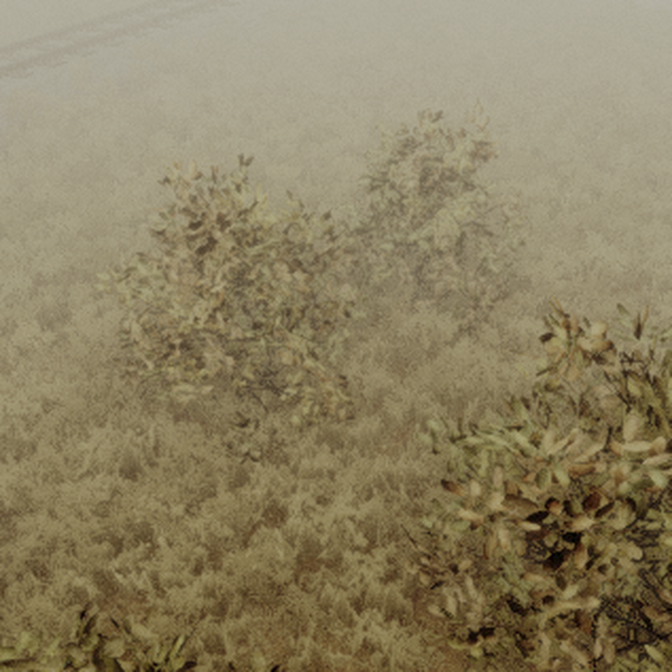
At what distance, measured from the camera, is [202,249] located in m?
5.75

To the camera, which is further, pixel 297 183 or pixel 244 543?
pixel 297 183

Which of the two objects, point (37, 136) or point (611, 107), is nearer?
point (37, 136)

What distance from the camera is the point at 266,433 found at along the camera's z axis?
7.26m

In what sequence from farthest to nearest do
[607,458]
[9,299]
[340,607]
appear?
1. [9,299]
2. [340,607]
3. [607,458]

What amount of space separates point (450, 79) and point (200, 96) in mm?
5818

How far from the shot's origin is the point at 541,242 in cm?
1000

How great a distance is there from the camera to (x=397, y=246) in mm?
9610

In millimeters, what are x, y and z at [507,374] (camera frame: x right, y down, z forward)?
(1869, 437, 7293)

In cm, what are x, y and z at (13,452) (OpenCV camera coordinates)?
(-312, 116, 661)

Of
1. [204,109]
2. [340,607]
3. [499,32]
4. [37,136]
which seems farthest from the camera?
[499,32]

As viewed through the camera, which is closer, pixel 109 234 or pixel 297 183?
pixel 109 234

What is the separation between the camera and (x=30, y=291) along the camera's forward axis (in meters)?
9.24

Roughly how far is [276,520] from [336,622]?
1328 mm

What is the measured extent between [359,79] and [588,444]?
13628 millimetres

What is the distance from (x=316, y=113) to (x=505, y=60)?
6004 mm

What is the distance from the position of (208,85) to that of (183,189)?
10.4 metres

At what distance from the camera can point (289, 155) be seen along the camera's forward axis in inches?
519

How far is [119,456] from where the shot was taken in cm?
703

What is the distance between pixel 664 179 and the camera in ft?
39.2

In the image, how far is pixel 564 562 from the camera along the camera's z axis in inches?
113

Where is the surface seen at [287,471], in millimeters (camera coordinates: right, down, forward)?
(-480, 1371, 6671)

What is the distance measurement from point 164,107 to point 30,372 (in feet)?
27.3
